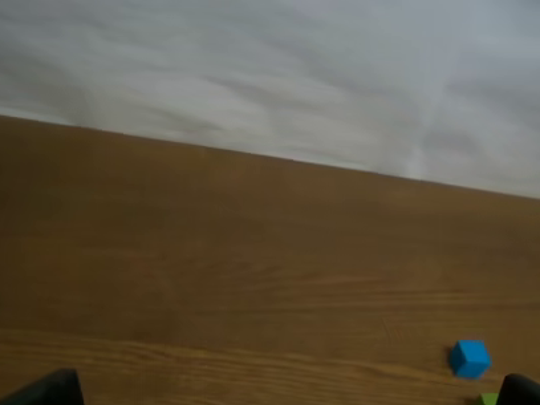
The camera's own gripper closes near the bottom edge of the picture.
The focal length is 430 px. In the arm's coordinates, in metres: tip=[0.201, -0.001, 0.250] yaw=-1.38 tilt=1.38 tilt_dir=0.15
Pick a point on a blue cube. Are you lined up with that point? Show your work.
Blue cube: at (469, 356)
Spot straight below the gripper: below the picture
Gap right in the picture ≈ 0.217 m
Gap up in the picture ≈ 0.219 m
Picture right, in the arm's axes = (cos(yaw), sin(yaw)) = (cos(-1.38), sin(-1.38)) = (0.190, -0.982)
Picture up, in the arm's axes = (-sin(yaw), cos(yaw)) = (0.982, 0.190)
Move = gap right * picture right + gap up * picture up = 0.217 * (0.190, -0.982) + 0.219 * (0.982, 0.190) = (0.256, -0.171) m
Target = tip + move = (0.201, -0.001) + (0.256, -0.171) = (0.457, -0.172) m
Distance to move = sqrt(0.256^2 + (-0.171)^2) = 0.308 m
Lined up (within 0.02 m)? 0.308 >= 0.02, so no
